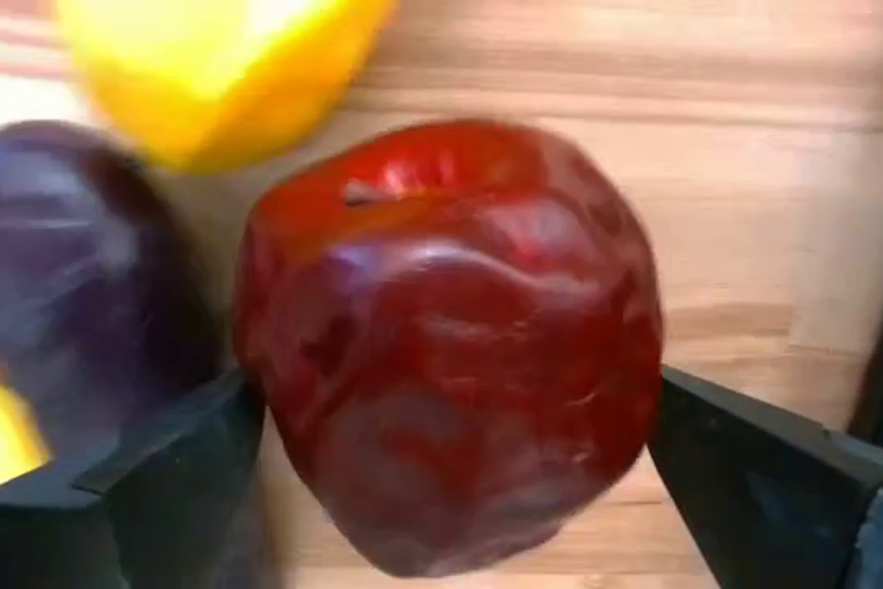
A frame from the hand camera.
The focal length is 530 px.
Tap the yellow lemon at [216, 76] on its right side, camera view. Does the yellow lemon end up farther or closer, relative to the red pepper at [450, 326]? -> farther
If a sheet were pulled sideways across the picture so it covered the red pepper at [450, 326] before the purple eggplant, which side would it come from, right or left? -> right
To reach the purple eggplant from the image centre, should the gripper move towards or away from the image's left edge? -> towards
To shove the yellow lemon toward the middle of the image, which side of it do you press on, left or right? -> left
